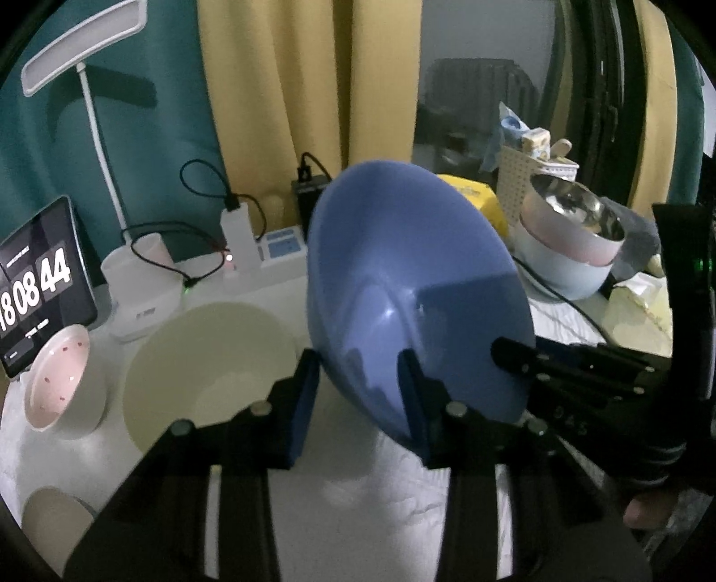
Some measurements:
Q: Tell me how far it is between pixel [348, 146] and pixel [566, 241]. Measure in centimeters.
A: It's about 26.3 cm.
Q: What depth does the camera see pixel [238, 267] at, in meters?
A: 0.264 m, roughly.
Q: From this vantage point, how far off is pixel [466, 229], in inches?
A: Estimated at 7.3 in.
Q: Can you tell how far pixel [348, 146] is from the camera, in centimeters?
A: Close to 30.7 cm.
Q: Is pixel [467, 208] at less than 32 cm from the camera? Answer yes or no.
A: Yes
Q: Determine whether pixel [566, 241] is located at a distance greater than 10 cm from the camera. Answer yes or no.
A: Yes
